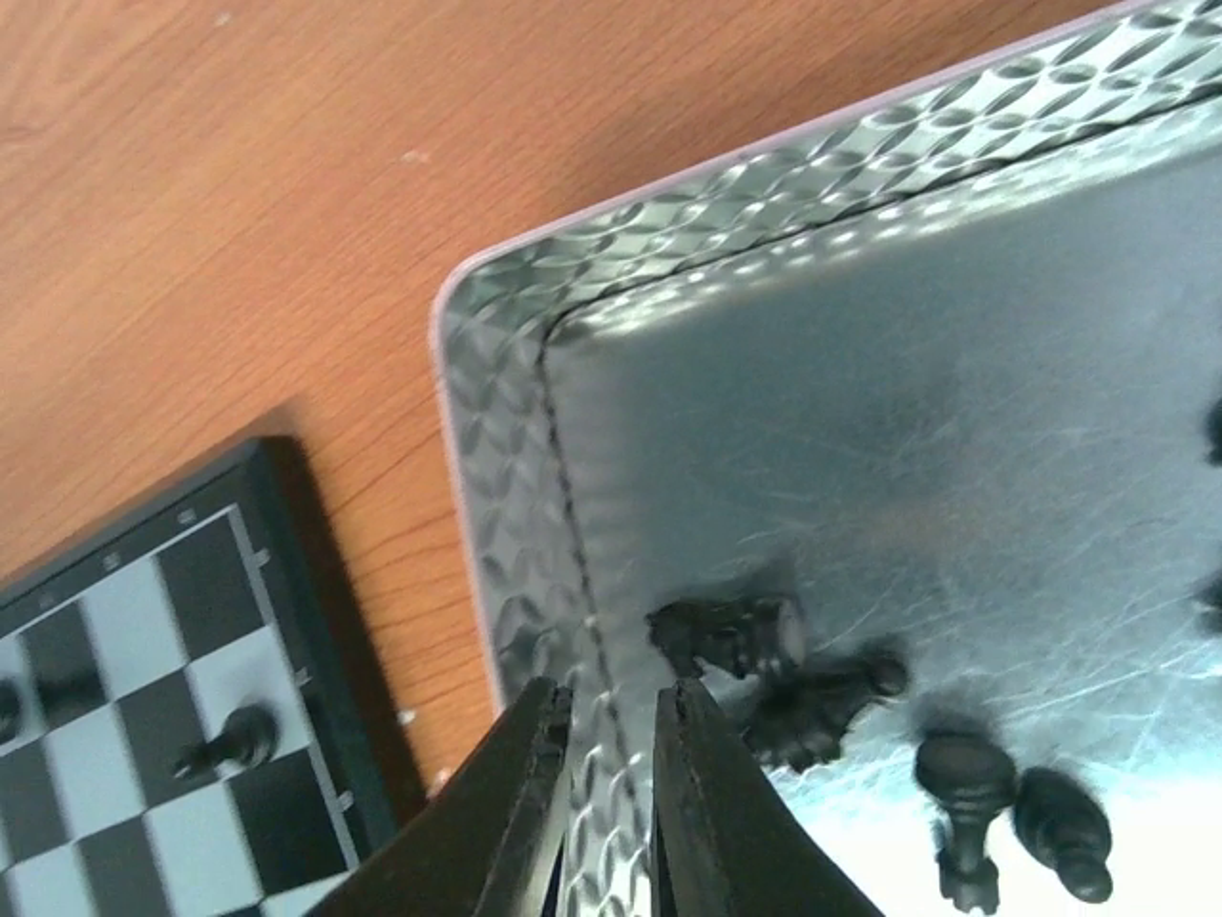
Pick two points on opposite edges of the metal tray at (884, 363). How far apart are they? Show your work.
Actual size: about 13.2 cm
Edges: (453, 458), (1205, 458)
Size in the image = 1205 - 453 = 752 px
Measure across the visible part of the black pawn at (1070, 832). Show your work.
Actual size: about 1.4 cm
Edges: (1040, 863), (1096, 806)
Size in the image = sqrt((1096 - 1040)^2 + (863 - 806)^2) = 80 px
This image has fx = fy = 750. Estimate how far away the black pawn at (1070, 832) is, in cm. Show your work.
Depth = focal length * actual size / size in the image = 750 * 1.4 / 80 = 13.1 cm
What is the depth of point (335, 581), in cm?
19.4
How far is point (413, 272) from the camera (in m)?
0.193
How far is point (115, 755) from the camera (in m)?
0.207
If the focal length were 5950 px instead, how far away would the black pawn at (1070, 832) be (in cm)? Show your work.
Depth = focal length * actual size / size in the image = 5950 * 1.4 / 80 = 104.1 cm
